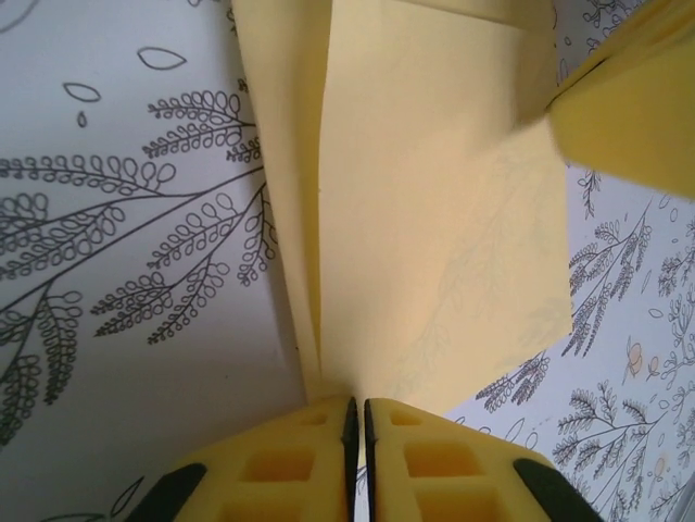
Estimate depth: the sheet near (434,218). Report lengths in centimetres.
10.3 cm
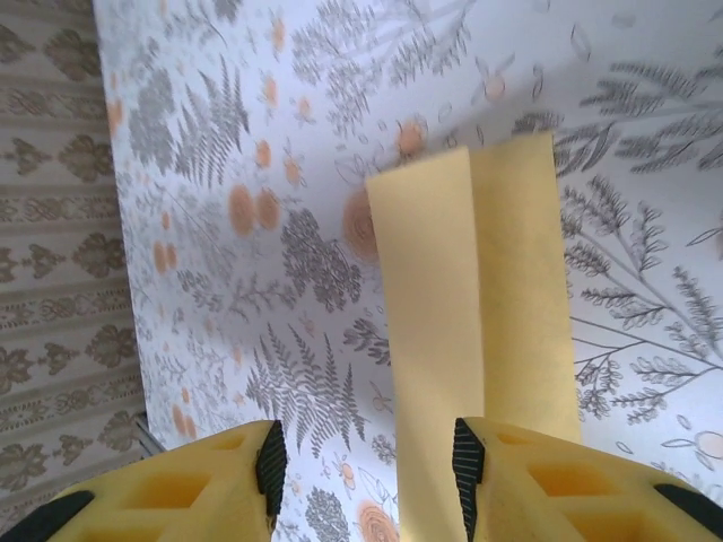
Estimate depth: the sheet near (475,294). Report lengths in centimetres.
18.5 cm
